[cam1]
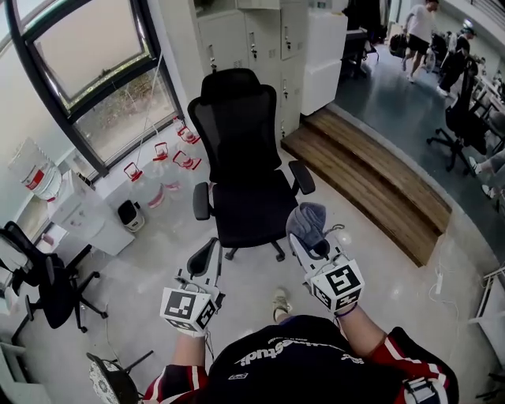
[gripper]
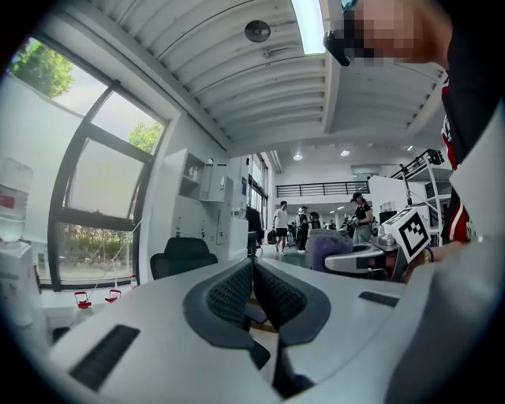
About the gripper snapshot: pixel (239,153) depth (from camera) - 8.3 ft
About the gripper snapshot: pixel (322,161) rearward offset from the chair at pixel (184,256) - 15.0 ft
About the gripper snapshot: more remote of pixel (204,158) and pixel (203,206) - Pixel (204,158)
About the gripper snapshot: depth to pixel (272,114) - 5.9 ft
